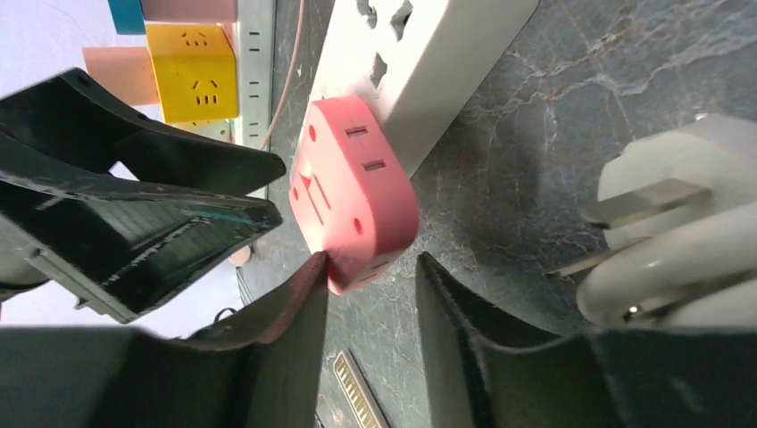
> To widen the gripper's gap from the white socket strip @ column 411, row 53, is a move to the left or to the right needed?
Left.
> In the image, should the pink plug @ column 353, row 201 move up or down to reach the white socket strip @ column 411, row 53?
Up.
